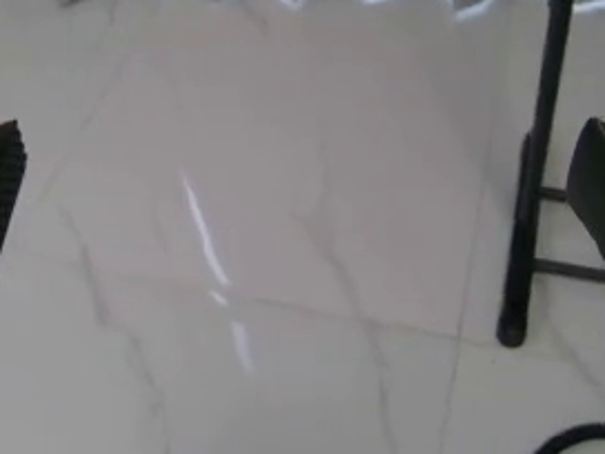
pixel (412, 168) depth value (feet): 4.2
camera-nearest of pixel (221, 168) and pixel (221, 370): pixel (221, 370)
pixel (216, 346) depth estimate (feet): 3.7
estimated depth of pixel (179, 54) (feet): 5.0
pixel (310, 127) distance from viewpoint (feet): 4.5
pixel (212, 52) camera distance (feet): 5.0
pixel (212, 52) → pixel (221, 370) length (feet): 2.3
